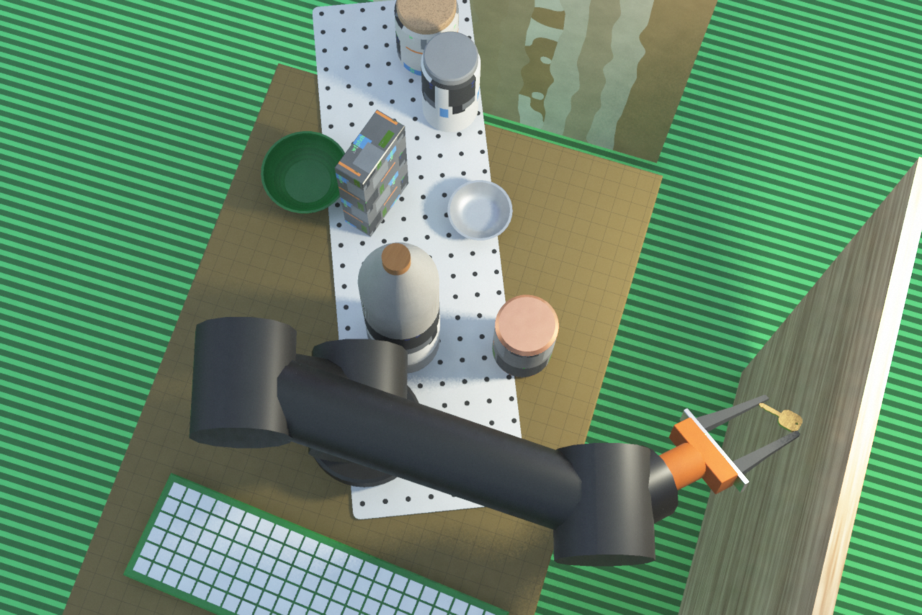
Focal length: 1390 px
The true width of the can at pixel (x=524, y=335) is 0.07 m.
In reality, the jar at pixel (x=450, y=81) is 0.07 m wide.
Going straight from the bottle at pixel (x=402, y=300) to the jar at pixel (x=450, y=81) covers 0.33 m.
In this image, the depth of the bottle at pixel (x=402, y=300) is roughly 1.46 m.
